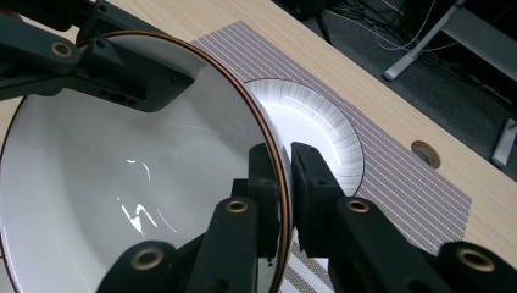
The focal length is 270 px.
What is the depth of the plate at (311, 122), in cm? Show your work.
Physical size ≈ 16.9 cm
Edge pixels: (247, 85), (363, 165)
Size in pixels = √((363 − 247)² + (165 − 85)²) = 141 px
Depth = focal length × physical size / size in pixels = 270 × 16.9 / 141 = 32.4 cm
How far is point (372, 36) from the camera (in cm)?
189.7
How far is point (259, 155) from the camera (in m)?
0.089
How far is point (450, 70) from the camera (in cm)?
195.4
